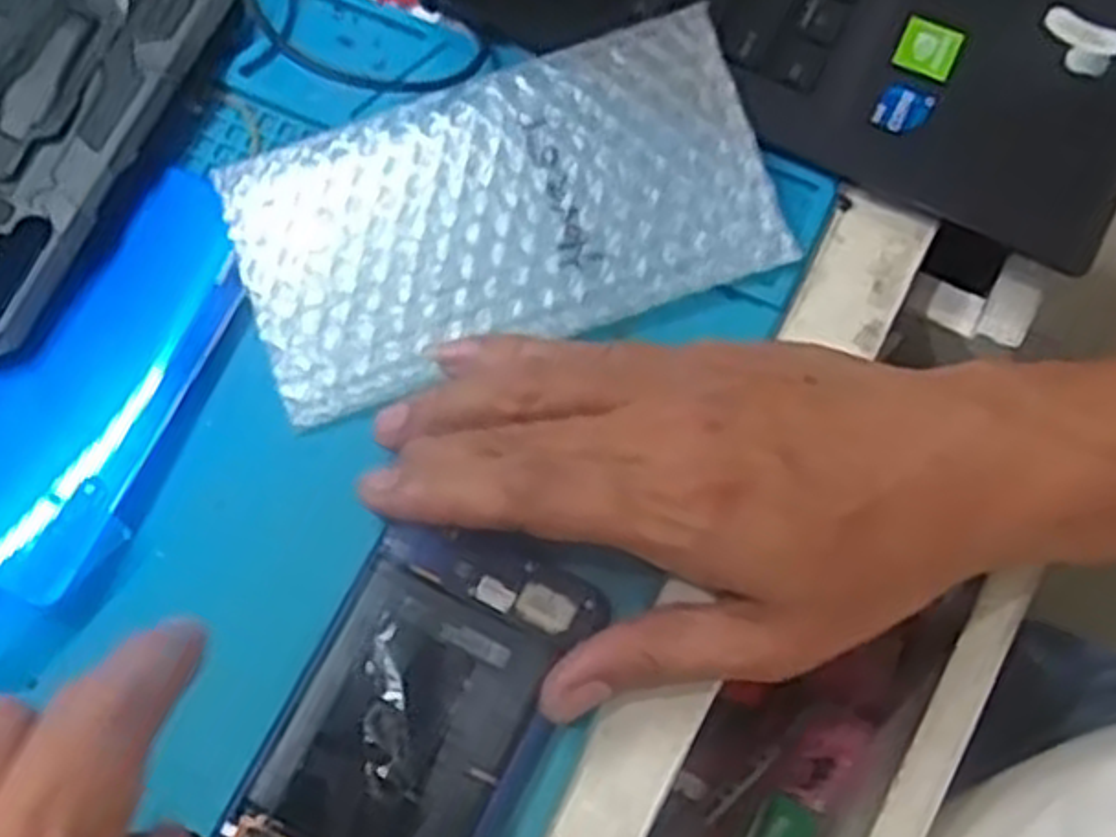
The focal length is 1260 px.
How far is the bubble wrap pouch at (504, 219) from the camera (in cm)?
40.1
